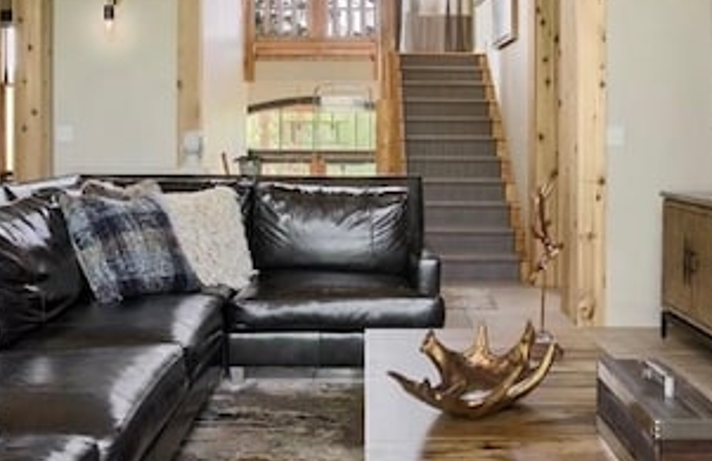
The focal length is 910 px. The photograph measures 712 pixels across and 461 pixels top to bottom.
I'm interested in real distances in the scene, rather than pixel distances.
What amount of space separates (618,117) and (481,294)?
1.68 metres

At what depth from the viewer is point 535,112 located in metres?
6.58

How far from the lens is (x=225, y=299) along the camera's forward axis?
12.1ft

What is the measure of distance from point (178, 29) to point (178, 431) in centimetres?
430

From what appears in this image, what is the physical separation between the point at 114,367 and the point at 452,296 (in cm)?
378

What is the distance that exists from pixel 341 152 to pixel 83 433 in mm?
9907

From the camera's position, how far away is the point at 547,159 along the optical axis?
6415 millimetres

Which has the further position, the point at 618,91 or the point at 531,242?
the point at 531,242

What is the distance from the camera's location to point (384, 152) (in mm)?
8972

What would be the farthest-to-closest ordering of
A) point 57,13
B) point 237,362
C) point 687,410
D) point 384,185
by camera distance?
point 57,13
point 384,185
point 237,362
point 687,410

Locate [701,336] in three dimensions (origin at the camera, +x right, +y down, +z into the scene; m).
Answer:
(1.72, 0.52, 4.55)

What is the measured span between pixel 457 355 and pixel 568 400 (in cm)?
29

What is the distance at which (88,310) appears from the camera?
3252 millimetres

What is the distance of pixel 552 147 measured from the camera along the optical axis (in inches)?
251

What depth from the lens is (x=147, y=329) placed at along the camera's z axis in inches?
117

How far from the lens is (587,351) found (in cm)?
275

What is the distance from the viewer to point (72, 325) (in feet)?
9.94

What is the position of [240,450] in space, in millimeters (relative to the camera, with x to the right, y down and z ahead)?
(-379, 715, 3071)

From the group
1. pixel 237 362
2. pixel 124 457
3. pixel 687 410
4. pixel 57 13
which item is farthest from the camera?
pixel 57 13

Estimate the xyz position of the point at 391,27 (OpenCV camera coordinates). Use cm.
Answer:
(45, -259, 1131)

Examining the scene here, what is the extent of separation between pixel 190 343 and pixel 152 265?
715 mm

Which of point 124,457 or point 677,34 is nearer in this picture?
point 124,457

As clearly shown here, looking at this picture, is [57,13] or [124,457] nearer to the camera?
[124,457]
